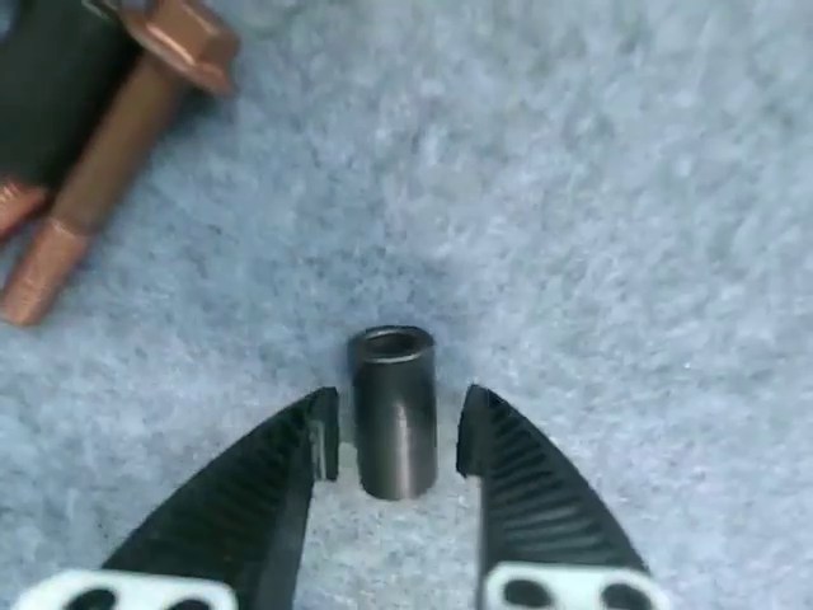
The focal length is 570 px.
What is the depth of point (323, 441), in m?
0.11
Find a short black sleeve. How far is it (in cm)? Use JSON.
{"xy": [395, 376], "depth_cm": 11.1}
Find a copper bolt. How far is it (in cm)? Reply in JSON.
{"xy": [127, 121], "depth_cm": 10.0}
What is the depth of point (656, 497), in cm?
14.1
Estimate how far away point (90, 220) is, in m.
0.11
